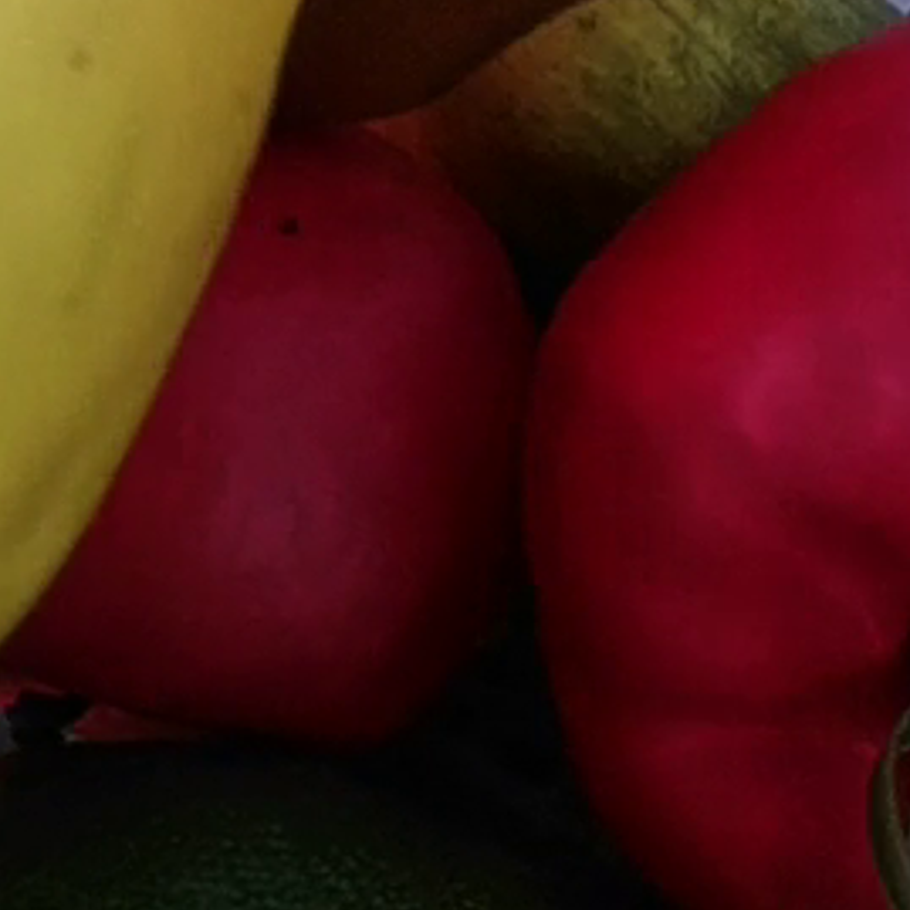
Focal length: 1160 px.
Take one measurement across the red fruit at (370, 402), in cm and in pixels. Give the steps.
Actual size ≈ 5.4 cm
Edge pixels: (202, 725), (470, 212)
Apparent size = √((470 - 202)² + (725 - 212)²) = 579 px
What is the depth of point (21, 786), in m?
0.094
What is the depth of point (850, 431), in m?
0.067
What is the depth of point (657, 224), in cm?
8.3
